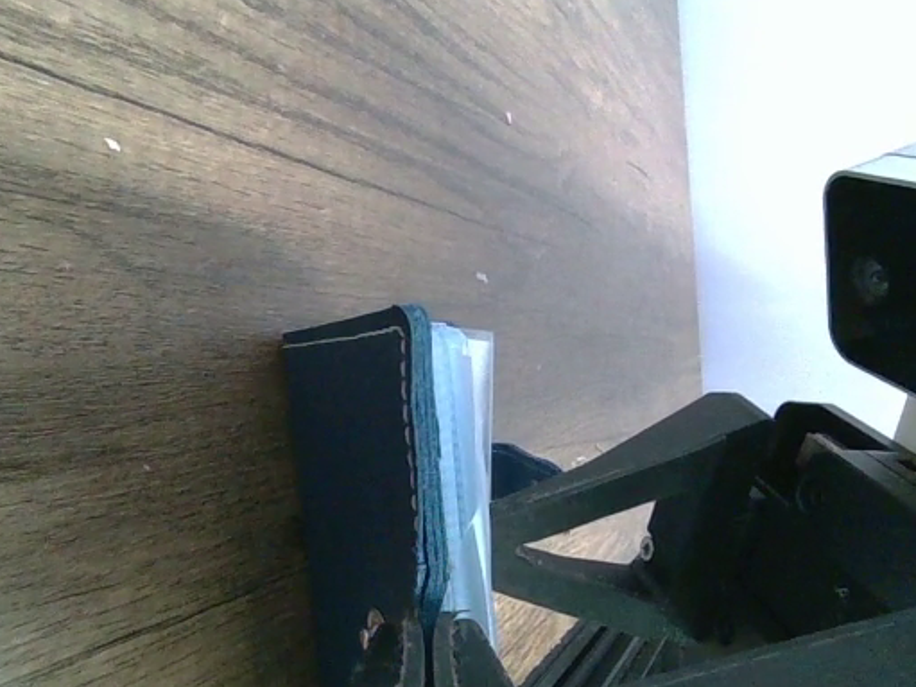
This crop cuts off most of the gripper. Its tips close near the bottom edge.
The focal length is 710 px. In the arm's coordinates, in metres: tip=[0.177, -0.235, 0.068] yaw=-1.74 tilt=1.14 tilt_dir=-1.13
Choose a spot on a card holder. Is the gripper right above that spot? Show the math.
Card holder: pixel (364, 417)
Going straight down, the gripper lands at: (132, 621)
Offset right in the picture ≈ 0.006 m
Offset up in the picture ≈ 0.035 m
Picture right, in the arm's axes = (cos(yaw), sin(yaw)) = (cos(-1.74), sin(-1.74)) = (-0.168, -0.986)
Picture up, in the arm's axes = (-sin(yaw), cos(yaw)) = (0.986, -0.168)
Move = offset right × picture right + offset up × picture up = 0.006 × (-0.168, -0.986) + 0.035 × (0.986, -0.168) = (0.034, -0.012) m
Goal = tip + move = (0.177, -0.235) + (0.034, -0.012) = (0.211, -0.247) m
Distance to move = √(0.034² + (-0.012)²) = 0.036 m
Lined up (within 0.02 m)? 0.036 ≥ 0.02, so no
